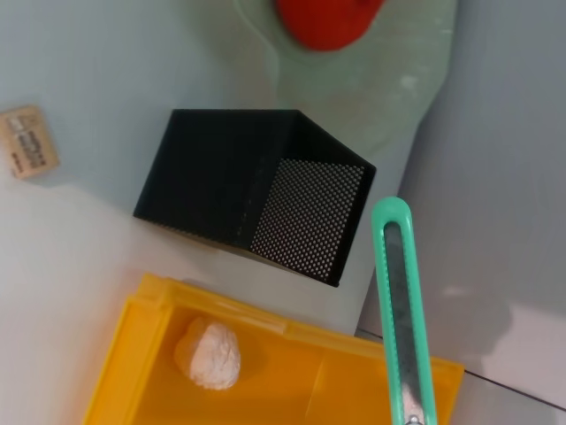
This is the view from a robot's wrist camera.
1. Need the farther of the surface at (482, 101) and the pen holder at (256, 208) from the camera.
The surface at (482, 101)
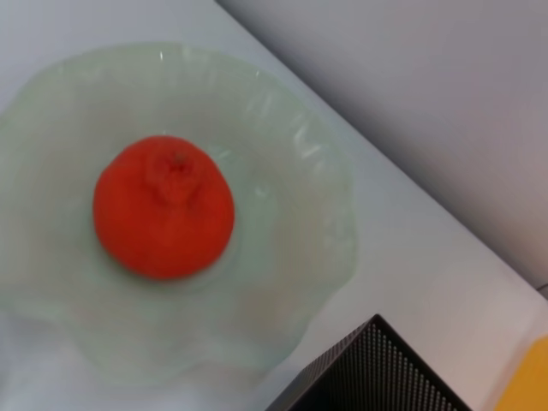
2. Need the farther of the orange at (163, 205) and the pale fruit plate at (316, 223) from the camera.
The pale fruit plate
